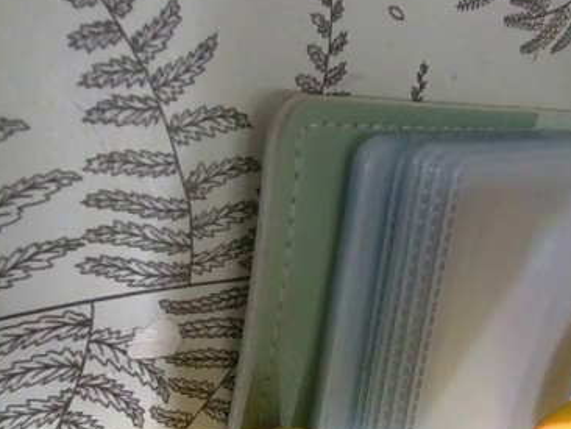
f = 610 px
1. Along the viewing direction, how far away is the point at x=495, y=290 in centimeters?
11.2 centimeters
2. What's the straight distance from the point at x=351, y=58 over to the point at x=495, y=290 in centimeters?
5.3 centimeters
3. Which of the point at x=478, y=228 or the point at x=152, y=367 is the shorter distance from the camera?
The point at x=152, y=367
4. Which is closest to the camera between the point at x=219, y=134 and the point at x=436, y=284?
The point at x=219, y=134
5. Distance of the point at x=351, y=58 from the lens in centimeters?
8.7 centimeters
